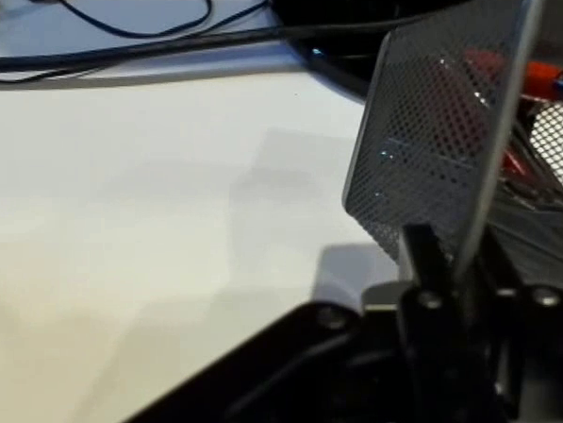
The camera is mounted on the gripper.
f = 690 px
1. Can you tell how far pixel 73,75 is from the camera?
37.6 centimetres
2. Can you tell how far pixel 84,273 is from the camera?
30.3 centimetres
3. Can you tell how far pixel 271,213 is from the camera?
32.9 centimetres
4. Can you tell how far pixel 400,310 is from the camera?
12.5 centimetres
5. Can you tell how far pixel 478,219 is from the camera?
15.4 centimetres
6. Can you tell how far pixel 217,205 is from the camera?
33.0 centimetres
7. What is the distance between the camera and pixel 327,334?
11.6 centimetres
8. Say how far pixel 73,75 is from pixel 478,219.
28.2 centimetres
